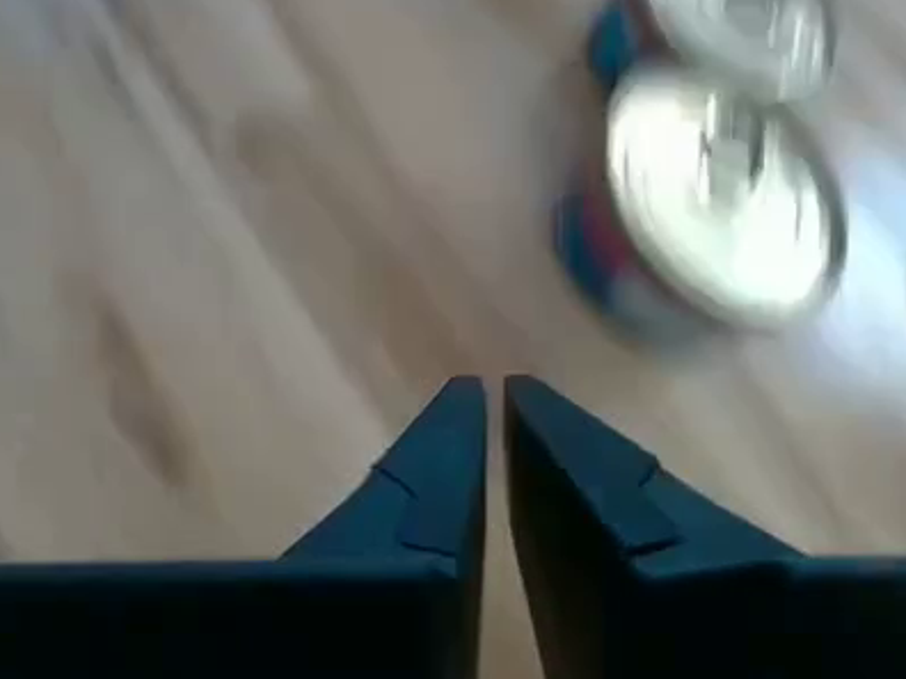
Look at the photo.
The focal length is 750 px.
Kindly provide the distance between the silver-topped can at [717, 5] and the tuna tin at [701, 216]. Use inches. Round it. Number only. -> 4
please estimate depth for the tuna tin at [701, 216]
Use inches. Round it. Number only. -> 9
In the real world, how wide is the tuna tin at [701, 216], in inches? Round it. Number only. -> 3
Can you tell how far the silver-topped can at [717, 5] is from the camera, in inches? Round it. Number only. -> 11
